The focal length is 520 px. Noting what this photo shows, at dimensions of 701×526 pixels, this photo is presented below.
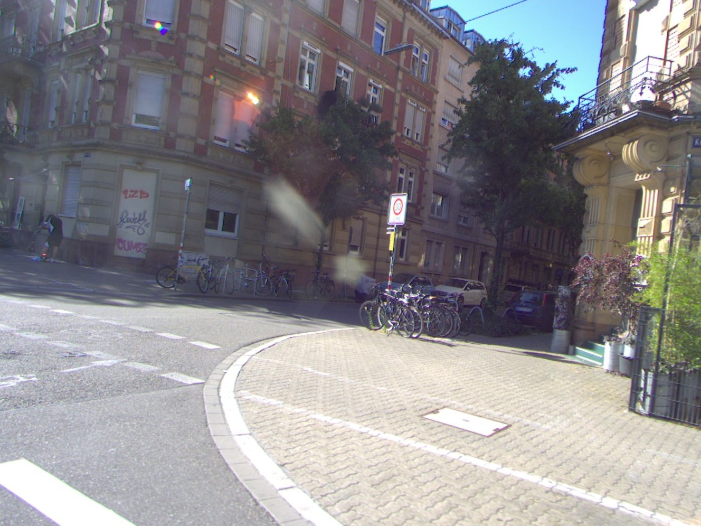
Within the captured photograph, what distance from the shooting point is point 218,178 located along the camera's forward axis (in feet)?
71.0

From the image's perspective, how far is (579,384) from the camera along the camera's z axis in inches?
300

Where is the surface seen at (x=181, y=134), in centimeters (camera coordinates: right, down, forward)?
(-625, -462, 2054)

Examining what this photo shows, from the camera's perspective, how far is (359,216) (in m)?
28.1

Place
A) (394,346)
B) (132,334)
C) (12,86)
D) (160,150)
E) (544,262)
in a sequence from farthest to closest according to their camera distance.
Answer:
(544,262)
(12,86)
(160,150)
(394,346)
(132,334)

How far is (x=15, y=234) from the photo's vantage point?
24.9 m

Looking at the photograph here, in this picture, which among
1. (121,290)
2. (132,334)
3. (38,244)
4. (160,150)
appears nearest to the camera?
(132,334)

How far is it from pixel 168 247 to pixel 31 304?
9737 millimetres

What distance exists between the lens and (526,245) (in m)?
41.5

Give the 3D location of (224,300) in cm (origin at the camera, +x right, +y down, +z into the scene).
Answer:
(-373, 111, 1625)

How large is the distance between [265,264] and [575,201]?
17.3 m

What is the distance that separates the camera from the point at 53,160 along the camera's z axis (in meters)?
22.9

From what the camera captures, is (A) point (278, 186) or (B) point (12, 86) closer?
(A) point (278, 186)

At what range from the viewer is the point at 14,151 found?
78.8ft

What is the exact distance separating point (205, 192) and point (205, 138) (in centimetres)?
201

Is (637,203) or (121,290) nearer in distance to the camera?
(637,203)

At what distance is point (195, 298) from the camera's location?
16.1 m

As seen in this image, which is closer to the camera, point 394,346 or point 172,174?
point 394,346

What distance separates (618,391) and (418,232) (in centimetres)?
2527

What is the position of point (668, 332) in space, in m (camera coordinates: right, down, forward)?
(3.92, 0.82, 6.01)

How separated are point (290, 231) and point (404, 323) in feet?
47.7

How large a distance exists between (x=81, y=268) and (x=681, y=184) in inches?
741

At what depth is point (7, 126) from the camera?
2703cm
